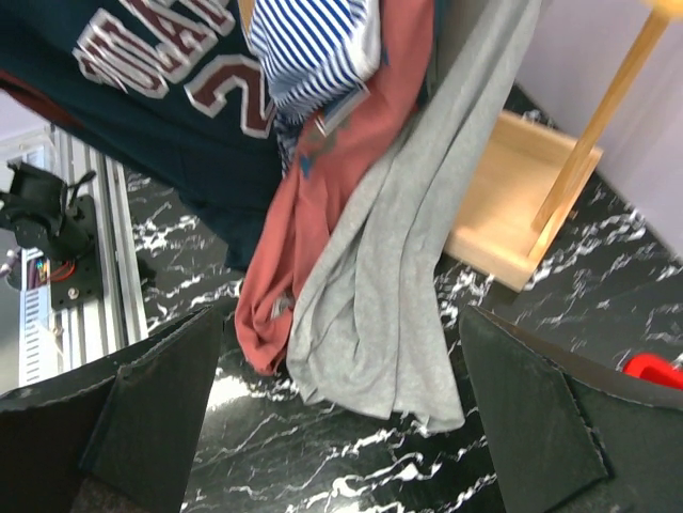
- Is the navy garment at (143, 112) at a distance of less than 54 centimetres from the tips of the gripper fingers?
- yes
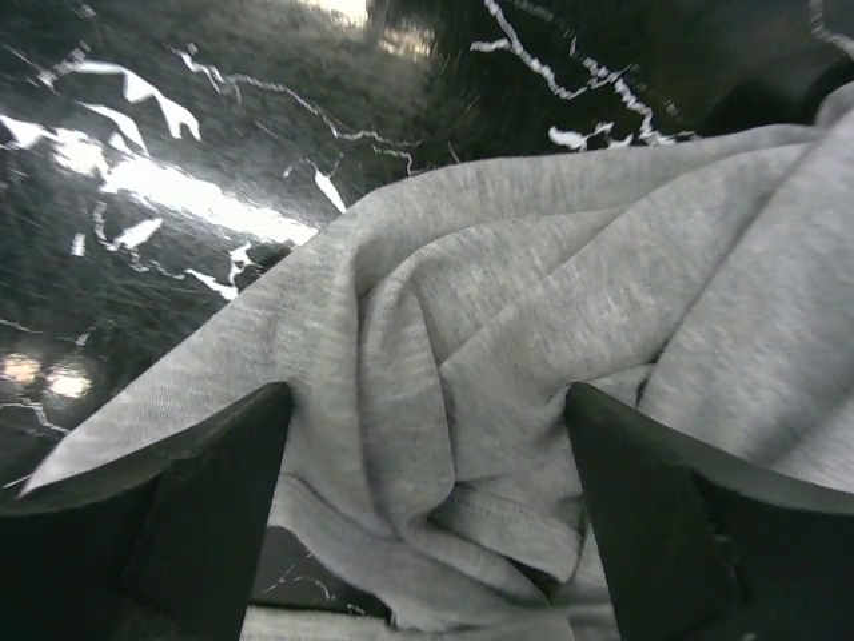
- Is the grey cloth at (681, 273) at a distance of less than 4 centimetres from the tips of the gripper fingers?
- no
